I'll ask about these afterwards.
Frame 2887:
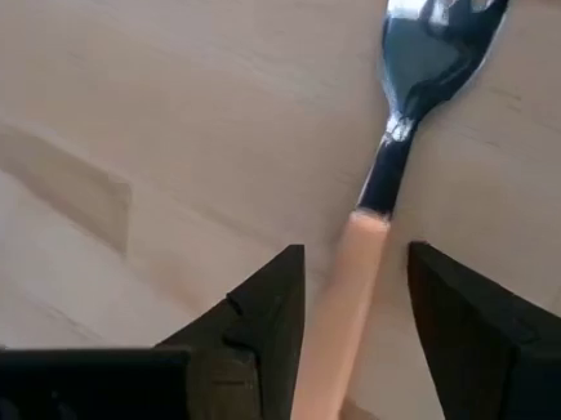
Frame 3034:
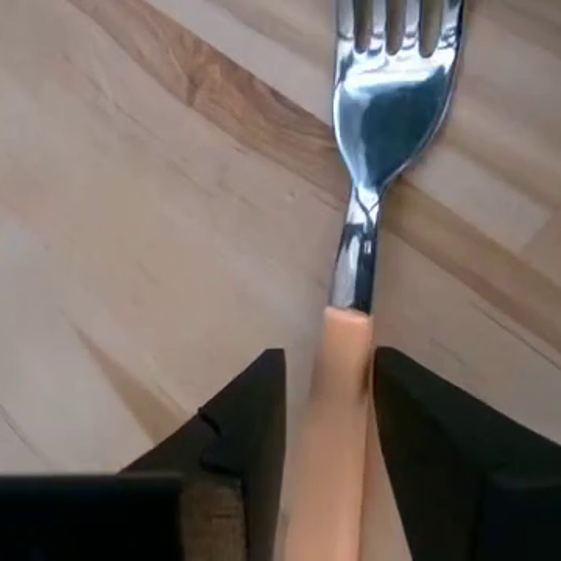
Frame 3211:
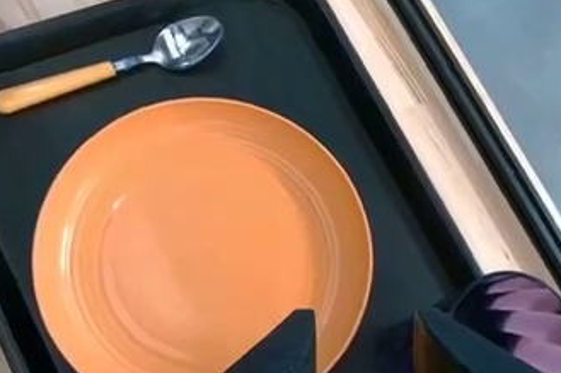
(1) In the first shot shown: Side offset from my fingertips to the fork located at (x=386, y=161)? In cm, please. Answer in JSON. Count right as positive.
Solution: {"right_cm": 0.5}
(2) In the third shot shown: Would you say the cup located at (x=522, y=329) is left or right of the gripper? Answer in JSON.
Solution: {"estimate": "right"}
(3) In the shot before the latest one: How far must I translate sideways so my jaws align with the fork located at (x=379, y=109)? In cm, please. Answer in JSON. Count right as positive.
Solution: {"right_cm": 0.7}
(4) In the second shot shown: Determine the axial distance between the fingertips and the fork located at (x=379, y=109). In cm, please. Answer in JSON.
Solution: {"estimate_cm": 0.8}
